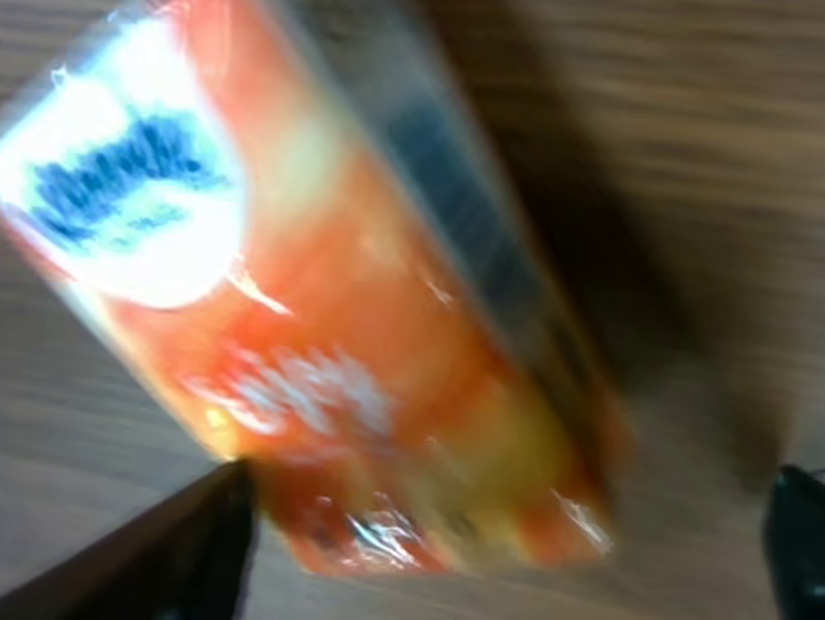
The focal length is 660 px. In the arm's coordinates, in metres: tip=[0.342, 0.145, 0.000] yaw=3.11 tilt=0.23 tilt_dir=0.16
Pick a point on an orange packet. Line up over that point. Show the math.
Orange packet: pixel (242, 186)
Spot straight below the gripper: (509, 496)
Offset right in the image ≈ -0.023 m
Offset up in the image ≈ 0.051 m
Image right, in the arm's axes = (cos(yaw), sin(yaw)) = (cos(3.11), sin(3.11)) = (-1.000, 0.032)
Image up, in the arm's axes = (-sin(yaw), cos(yaw)) = (-0.032, -1.000)
Move = offset right · image right + offset up · image up = -0.023 · (-1.000, 0.032) + 0.051 · (-0.032, -1.000) = (0.021, -0.052) m
New position = tip + move = (0.342, 0.145) + (0.021, -0.052) = (0.363, 0.093) m
Distance to move = √(0.021² + (-0.052)²) = 0.056 m
Lined up to begin with (within 0.02 m)? 0.056 ≥ 0.02, so no
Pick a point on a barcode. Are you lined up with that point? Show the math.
Barcode: pixel (425, 149)
Spot straight below the gripper: (509, 496)
Offset right in the image ≈ -0.007 m
Offset up in the image ≈ 0.054 m
Image right, in the arm's axes = (cos(yaw), sin(yaw)) = (cos(3.11), sin(3.11)) = (-1.000, 0.032)
Image up, in the arm's axes = (-sin(yaw), cos(yaw)) = (-0.032, -1.000)
Move = offset right · image right + offset up · image up = -0.007 · (-1.000, 0.032) + 0.054 · (-0.032, -1.000) = (0.005, -0.054) m
New position = tip + move = (0.342, 0.145) + (0.005, -0.054) = (0.347, 0.091) m
Distance to move = √(0.005² + (-0.054)²) = 0.054 m
Lined up (within 0.02 m)? 0.054 ≥ 0.02, so no
